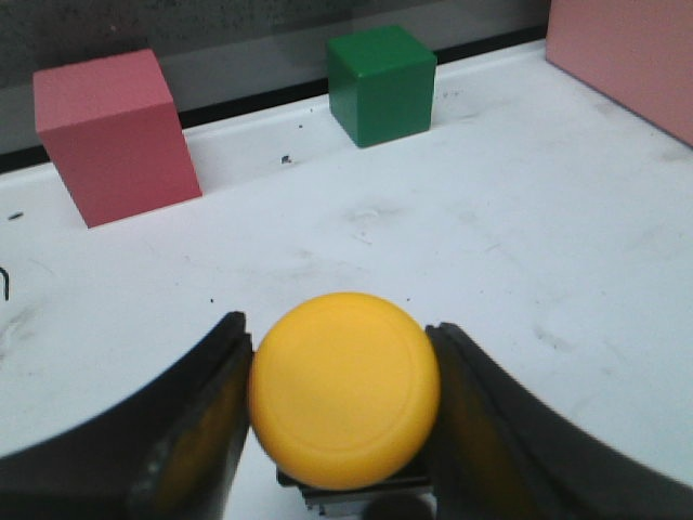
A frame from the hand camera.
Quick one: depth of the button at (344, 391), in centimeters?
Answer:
10.2 centimeters.
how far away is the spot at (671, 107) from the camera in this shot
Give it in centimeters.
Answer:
30.4 centimeters.
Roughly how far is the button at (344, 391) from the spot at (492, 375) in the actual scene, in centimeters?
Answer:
2.8 centimeters.
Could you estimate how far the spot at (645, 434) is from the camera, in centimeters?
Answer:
18.3 centimeters.
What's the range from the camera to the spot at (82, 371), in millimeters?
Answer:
211 millimeters.
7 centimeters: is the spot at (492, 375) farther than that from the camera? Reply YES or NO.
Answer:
YES.
